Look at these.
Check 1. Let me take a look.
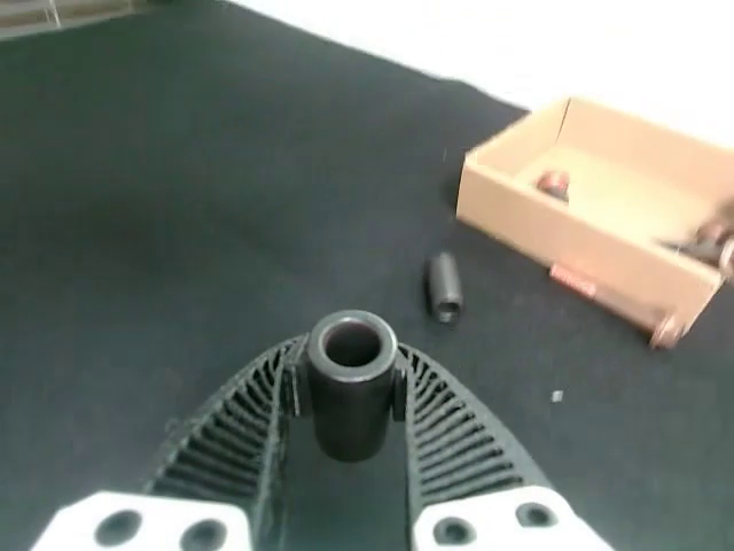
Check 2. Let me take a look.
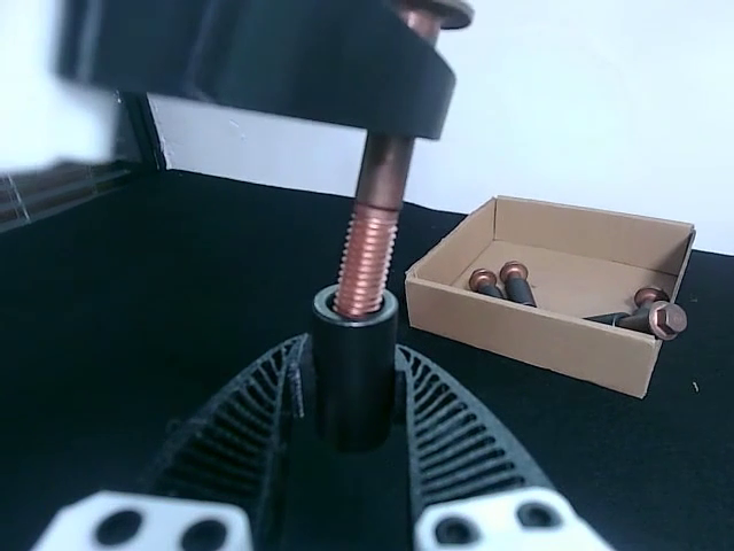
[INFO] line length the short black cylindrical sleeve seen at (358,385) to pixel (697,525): 194mm.
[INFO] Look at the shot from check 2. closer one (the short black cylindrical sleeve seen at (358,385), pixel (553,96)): The short black cylindrical sleeve seen at (358,385).
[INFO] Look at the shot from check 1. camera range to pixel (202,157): 381mm.
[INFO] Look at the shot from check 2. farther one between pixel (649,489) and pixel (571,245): Pixel (571,245).
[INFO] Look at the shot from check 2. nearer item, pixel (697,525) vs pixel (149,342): Pixel (697,525).
